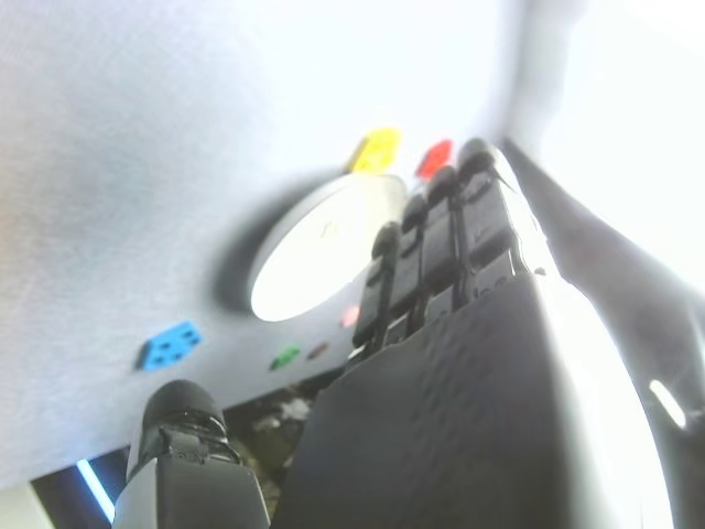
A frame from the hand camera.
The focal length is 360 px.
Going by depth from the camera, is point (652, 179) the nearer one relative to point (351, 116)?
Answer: No.
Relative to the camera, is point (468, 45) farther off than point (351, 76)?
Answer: Yes.
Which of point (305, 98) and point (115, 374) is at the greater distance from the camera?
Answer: Point (115, 374).
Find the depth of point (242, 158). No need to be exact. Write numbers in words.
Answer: Twenty-one centimetres.
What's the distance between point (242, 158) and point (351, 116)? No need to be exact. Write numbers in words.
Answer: Nine centimetres.
